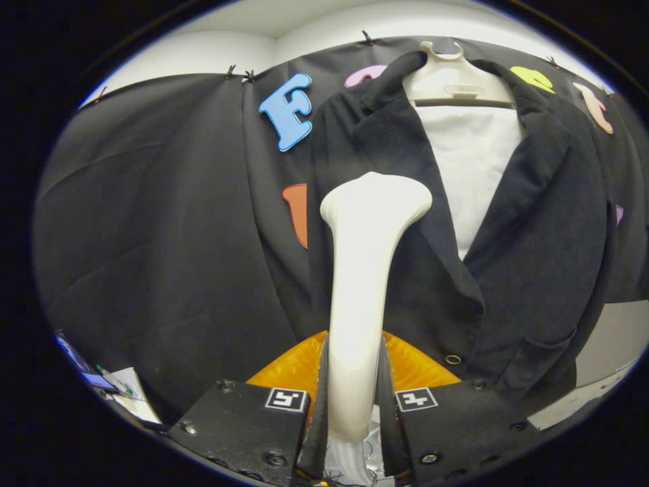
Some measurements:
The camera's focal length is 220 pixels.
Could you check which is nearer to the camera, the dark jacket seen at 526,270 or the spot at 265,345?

The dark jacket seen at 526,270.

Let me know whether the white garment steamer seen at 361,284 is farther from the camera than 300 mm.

No.

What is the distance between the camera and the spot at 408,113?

184 mm.

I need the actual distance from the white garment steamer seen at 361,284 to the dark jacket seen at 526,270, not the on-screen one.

192 mm.

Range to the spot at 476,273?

188 mm.

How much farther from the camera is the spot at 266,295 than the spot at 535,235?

814 mm.

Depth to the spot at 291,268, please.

886 mm.

